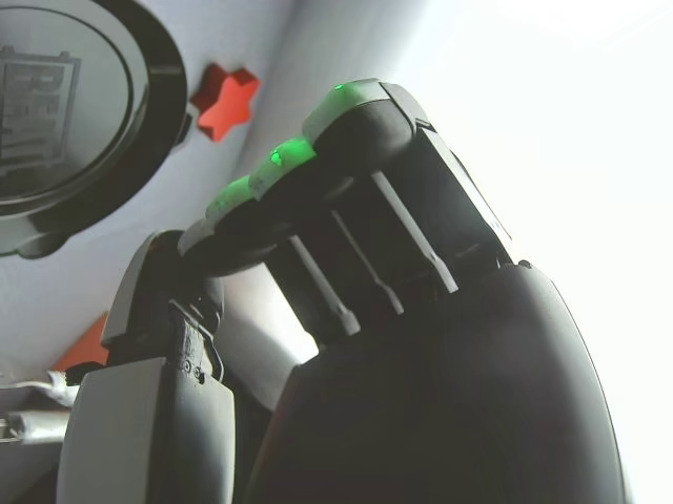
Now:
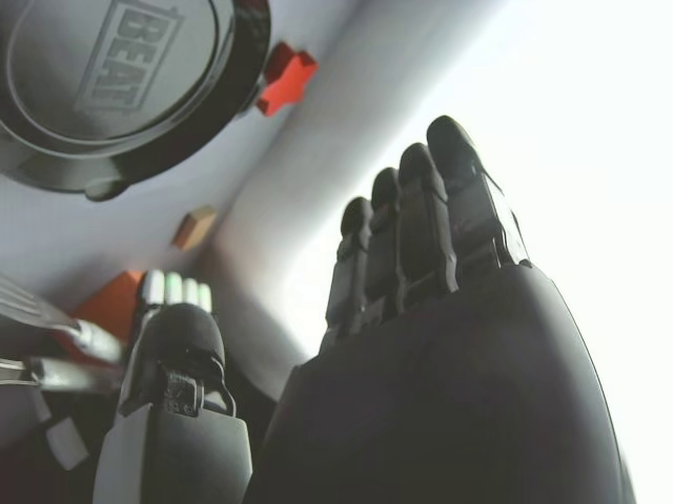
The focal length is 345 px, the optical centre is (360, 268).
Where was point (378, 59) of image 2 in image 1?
[323, 64]
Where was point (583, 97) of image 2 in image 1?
[543, 72]
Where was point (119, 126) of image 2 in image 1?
[43, 180]
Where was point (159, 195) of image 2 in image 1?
[119, 236]
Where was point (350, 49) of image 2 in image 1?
[294, 58]
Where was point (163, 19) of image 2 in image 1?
[55, 66]
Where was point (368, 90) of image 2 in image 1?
[320, 98]
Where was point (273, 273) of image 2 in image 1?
[261, 293]
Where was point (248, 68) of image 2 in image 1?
[172, 98]
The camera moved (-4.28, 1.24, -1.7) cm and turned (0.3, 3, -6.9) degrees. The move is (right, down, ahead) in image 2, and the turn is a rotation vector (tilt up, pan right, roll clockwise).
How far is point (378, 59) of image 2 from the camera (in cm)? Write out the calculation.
Match in image 1: (323, 64)
Lens distortion: small
Corrected for the turn = (323, 64) rotated by (-0.3, -3, 6.9) degrees = (330, 61)
Parallax in x = 330 - 378 = -48 px
Pixels from centre = 330 - 360 = -30 px
Depth = (focal length * move right - pixels from centre * move ahead) / parallax = (345 * (-4.28) - (-30) * (-1.7)) / (-48) = (-1476.6 - 51) / (-48) = -1527.6 / (-48) = 31.8 cm
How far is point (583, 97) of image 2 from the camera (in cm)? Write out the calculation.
Match in image 1: (543, 72)
Lens distortion: small
Corrected for the turn = (543, 72) rotated by (-0.3, -3, 6.9) degrees = (541, 101)
Parallax in x = 541 - 583 = -42 px
Pixels from centre = 541 - 360 = 181 px
Depth = (focal length * move right - pixels from centre * move ahead) / parallax = (345 * (-4.28) - 181 * (-1.7)) / (-42) = (-1476.6 - (-307.7)) / (-42) = -1168.9 / (-42) = 27.8 cm
